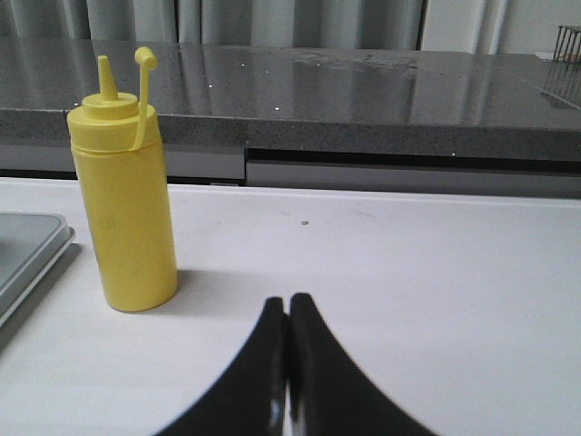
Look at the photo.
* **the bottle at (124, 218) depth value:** 330 millimeters.
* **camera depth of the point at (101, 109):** 305 millimeters.
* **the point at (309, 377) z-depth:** 77 millimeters.
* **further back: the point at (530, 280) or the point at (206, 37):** The point at (206, 37).
